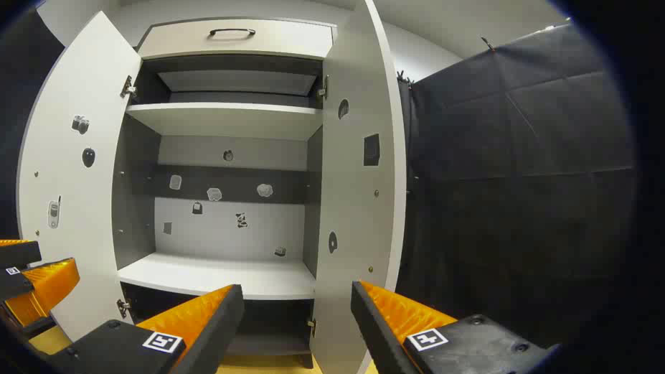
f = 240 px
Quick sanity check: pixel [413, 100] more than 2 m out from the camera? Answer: no
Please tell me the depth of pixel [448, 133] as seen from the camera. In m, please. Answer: 0.969 m
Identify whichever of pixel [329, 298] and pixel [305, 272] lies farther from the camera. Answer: pixel [305, 272]
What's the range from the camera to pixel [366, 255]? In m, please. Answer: 0.261 m
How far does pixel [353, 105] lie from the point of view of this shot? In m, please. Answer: 0.323 m
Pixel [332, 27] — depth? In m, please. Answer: 0.483 m
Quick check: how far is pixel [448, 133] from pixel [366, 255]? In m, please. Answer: 0.954 m
